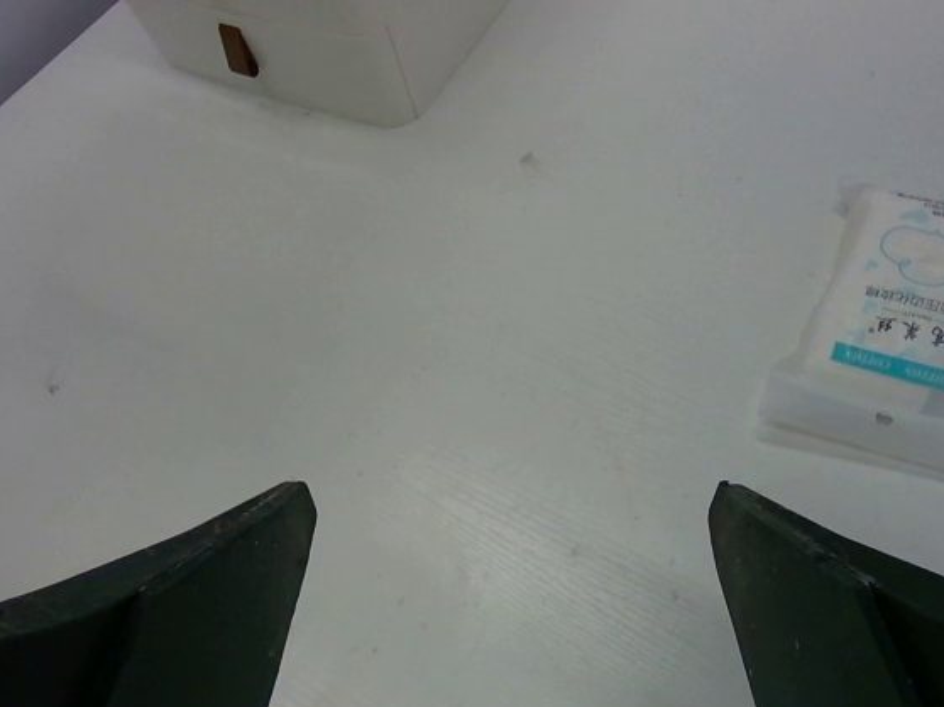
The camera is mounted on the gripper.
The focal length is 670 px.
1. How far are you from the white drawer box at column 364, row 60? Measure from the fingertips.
15.7 inches
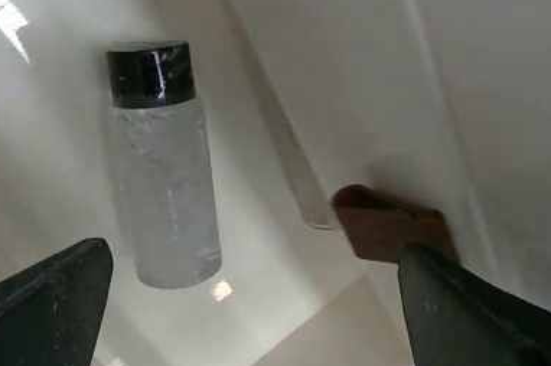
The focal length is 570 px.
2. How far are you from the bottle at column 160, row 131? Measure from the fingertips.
3.2 inches
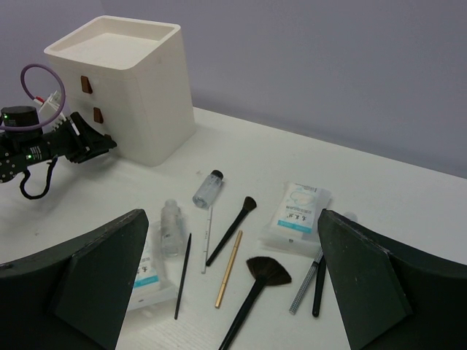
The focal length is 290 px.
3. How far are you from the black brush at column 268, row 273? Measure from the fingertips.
14.5 inches
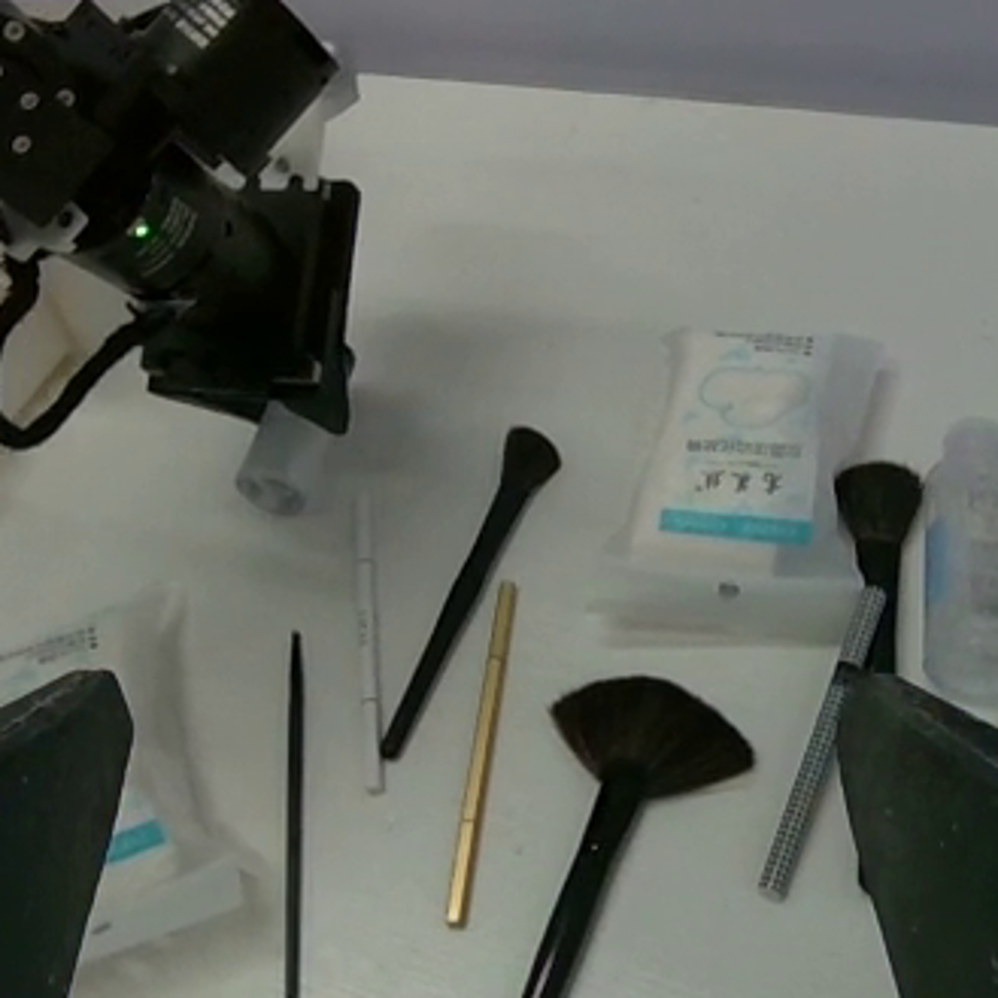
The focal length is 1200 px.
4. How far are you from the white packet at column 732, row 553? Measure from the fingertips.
13.8 inches
